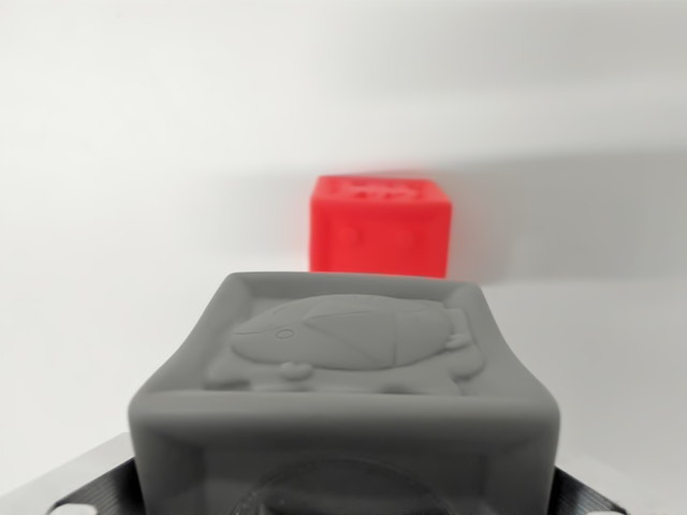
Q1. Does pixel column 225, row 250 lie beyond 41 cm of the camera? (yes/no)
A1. no

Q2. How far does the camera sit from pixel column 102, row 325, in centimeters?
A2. about 27.5 cm

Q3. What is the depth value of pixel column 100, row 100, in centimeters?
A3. about 24.4 cm

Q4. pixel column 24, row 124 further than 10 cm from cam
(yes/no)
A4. yes

